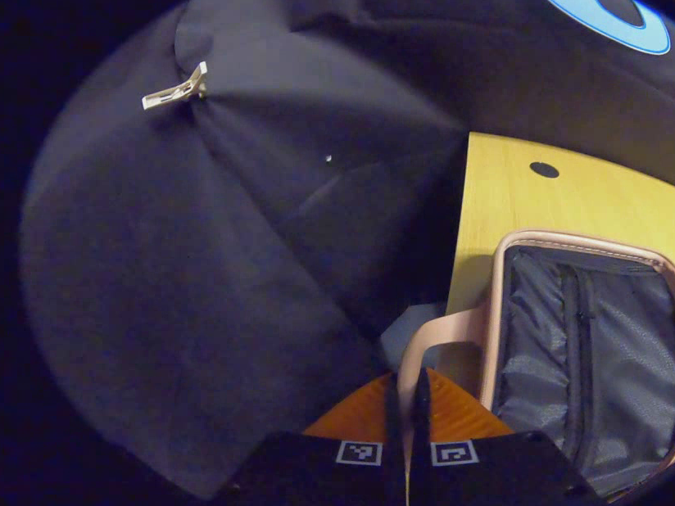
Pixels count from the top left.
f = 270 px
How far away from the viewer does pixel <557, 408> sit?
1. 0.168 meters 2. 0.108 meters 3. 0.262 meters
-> 2
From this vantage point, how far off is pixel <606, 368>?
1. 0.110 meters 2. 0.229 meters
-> 1
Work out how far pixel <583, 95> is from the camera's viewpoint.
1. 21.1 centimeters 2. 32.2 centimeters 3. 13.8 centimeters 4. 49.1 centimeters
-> 1
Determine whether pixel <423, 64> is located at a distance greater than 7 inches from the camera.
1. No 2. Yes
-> 2
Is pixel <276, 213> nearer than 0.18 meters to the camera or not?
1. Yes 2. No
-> 2
